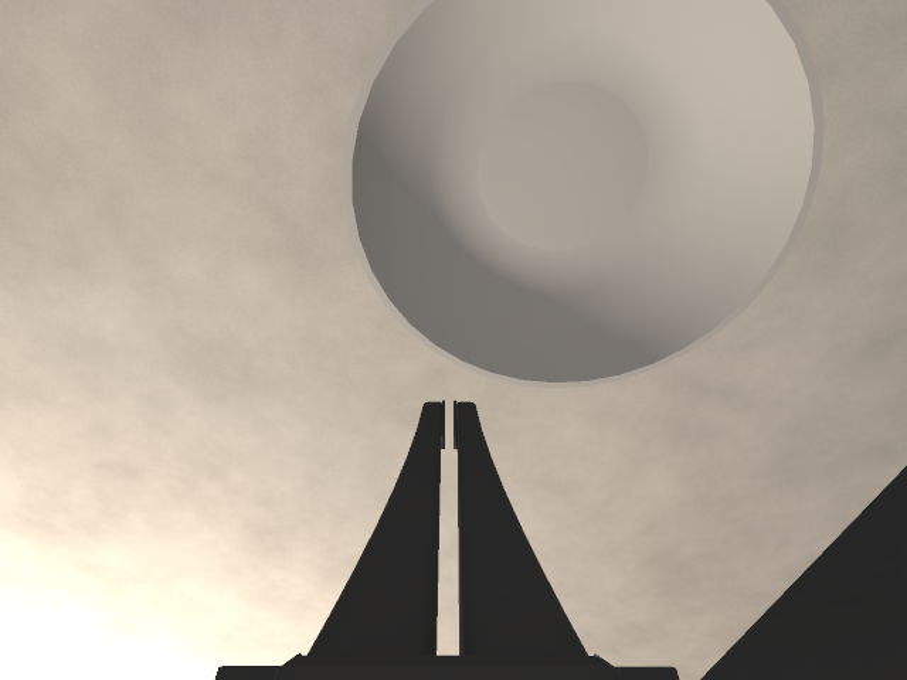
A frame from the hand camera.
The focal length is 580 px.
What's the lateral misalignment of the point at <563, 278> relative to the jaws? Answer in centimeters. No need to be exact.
Approximately 5 cm right.
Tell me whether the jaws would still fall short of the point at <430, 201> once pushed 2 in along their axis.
yes
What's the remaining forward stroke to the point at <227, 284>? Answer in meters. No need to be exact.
Approximately 0.10 m.
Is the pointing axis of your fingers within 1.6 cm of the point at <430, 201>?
no
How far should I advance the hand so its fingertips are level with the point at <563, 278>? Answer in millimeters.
About 89 mm along the axis.
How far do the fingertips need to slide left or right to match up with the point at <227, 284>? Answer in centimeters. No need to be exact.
It's 10 cm left.
